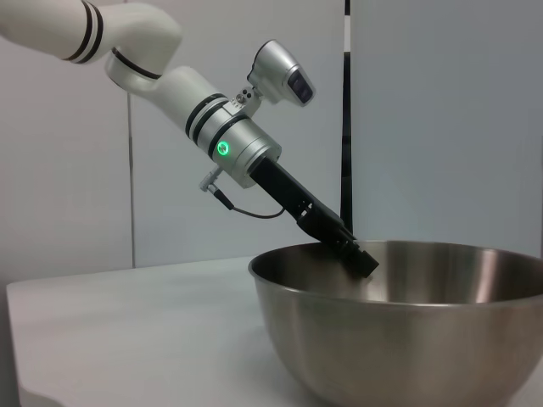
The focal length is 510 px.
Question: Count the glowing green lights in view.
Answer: One

Question: How much distance separates the camera from the surface at 164,296?
Answer: 65.5 cm, roughly.

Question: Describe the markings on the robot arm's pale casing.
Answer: It has dark bands running around it in several places.

Question: Of the surface at 74,94 and the bowl at pixel 406,340, which lies nearer to the camera?
Answer: It's the bowl at pixel 406,340.

Question: Are the camera and the surface at 254,143 separated by more than 100 cm?
Answer: No

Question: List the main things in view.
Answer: Robot arm, metal bowl, white table, pale wall panels

